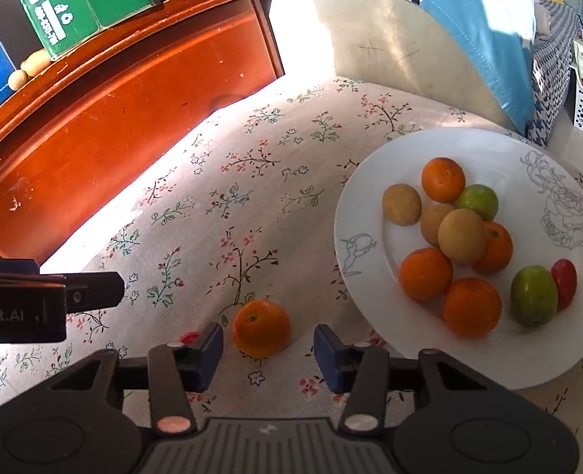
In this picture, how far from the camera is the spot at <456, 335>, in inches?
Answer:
5.7 inches.
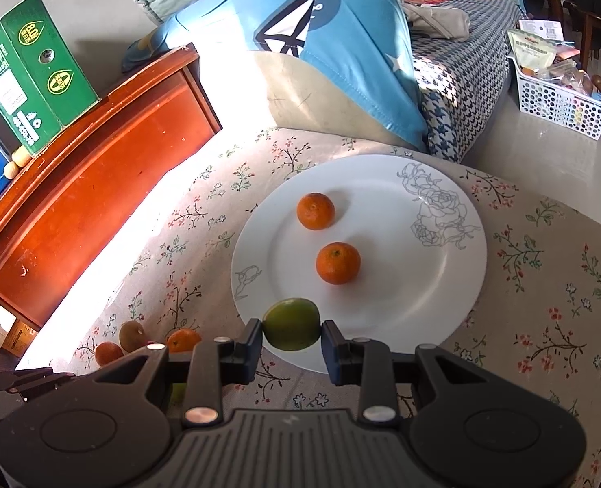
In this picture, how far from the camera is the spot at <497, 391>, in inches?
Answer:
2.2 inches.
